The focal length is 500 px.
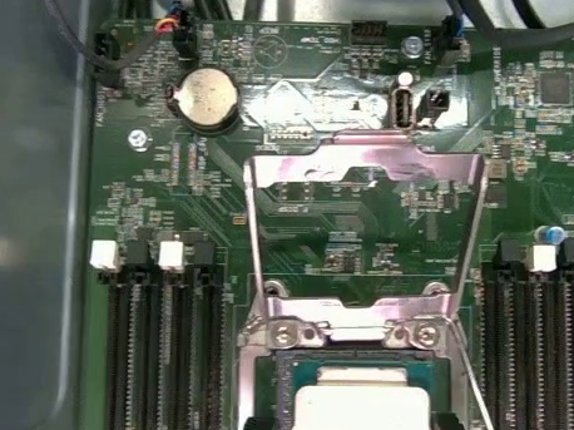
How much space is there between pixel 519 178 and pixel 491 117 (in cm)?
2.4

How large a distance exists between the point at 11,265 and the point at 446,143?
0.138 m

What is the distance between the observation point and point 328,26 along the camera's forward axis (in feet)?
0.585

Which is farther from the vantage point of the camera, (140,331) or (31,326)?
(140,331)

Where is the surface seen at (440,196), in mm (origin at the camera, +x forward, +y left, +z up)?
(169, -53, 7)

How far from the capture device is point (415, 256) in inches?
6.58

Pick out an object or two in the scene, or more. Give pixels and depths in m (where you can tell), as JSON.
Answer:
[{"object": "cpu cover", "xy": [356, 154]}, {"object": "thin wire locking lever", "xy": [478, 394]}, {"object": "coin battery", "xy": [207, 98], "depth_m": 0.171}, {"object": "silver bracket", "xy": [352, 324], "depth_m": 0.162}]

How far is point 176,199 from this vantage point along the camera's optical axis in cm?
17.3

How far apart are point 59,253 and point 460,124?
140mm

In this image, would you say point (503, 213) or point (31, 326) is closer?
point (31, 326)

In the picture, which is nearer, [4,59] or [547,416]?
[4,59]

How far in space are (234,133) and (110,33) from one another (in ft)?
0.184

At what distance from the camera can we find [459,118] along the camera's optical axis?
0.172m

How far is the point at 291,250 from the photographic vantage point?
16.9cm

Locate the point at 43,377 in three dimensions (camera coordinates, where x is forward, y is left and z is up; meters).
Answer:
(0.150, 0.072, -0.048)

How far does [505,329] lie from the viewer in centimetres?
16.0

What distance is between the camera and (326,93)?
175mm

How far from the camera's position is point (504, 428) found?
0.514 ft
